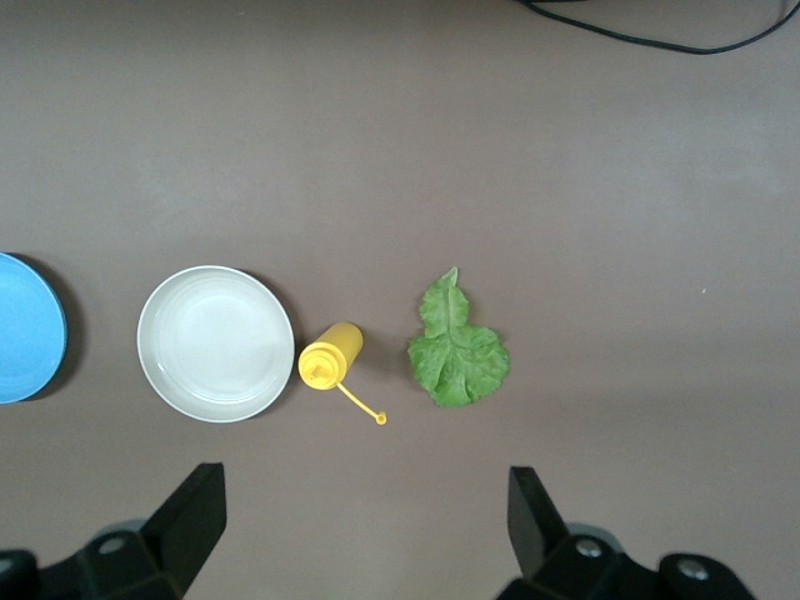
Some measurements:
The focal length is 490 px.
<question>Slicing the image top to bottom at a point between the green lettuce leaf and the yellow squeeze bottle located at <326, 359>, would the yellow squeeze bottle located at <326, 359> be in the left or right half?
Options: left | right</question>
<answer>left</answer>
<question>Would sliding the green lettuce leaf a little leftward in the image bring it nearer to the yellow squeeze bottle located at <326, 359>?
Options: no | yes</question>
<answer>yes</answer>
